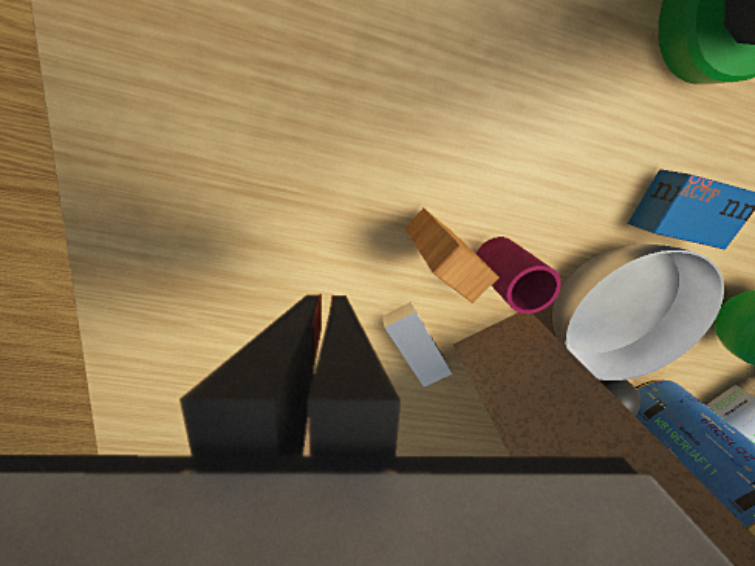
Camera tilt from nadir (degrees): 28°
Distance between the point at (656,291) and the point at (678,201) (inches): 4 in
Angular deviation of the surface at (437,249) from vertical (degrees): 0°
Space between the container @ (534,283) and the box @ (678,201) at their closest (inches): 3 in
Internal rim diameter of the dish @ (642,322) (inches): 5 in
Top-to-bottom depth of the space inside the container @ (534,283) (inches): 2 in
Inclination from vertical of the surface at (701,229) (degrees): 90°
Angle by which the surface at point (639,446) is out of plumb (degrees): 0°
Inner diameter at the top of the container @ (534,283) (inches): 1 in
